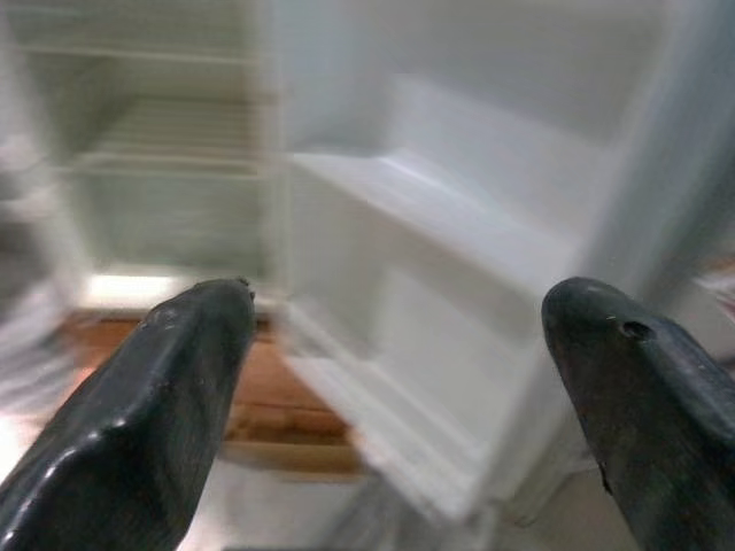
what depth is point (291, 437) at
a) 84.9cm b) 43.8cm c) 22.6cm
a

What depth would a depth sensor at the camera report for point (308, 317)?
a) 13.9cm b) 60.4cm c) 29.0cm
b

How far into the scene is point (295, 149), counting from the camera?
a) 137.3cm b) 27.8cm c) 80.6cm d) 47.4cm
d

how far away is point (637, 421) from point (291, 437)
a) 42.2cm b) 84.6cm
b

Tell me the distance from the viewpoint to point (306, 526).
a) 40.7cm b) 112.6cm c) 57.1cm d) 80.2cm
d

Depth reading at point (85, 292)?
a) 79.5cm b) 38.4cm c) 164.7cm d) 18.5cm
a

